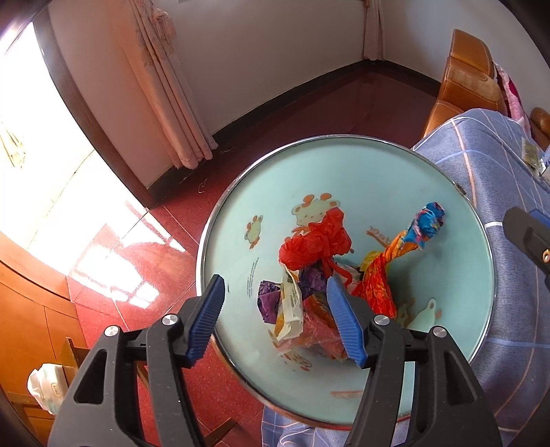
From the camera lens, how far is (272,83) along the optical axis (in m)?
1.085

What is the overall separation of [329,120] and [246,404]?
58.29 inches

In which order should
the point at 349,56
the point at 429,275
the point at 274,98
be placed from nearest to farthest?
1. the point at 429,275
2. the point at 274,98
3. the point at 349,56

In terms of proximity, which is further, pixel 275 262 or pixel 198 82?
pixel 198 82

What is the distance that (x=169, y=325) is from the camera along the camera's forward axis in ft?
0.214

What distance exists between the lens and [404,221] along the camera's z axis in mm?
206

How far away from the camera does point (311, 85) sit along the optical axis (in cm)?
133.7

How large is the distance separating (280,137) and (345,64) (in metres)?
1.209

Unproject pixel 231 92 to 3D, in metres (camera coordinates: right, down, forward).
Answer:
(-0.227, -0.697, 0.934)

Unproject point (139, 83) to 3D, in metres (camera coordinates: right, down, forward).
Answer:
(-0.490, -0.515, 0.515)

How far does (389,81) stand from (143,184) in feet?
7.513

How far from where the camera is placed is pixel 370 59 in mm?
1584

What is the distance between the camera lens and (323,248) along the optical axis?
235 mm

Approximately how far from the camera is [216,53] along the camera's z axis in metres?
0.715

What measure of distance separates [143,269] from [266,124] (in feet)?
3.436

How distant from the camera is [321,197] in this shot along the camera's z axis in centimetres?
22.9

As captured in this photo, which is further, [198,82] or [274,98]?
[274,98]

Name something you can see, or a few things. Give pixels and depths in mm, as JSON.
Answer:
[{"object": "round metal-rimmed tray", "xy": [343, 172], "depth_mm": 199}, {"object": "white printed wrapper", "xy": [292, 302], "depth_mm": 173}, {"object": "knotted red plastic bag", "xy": [316, 246], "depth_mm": 233}]
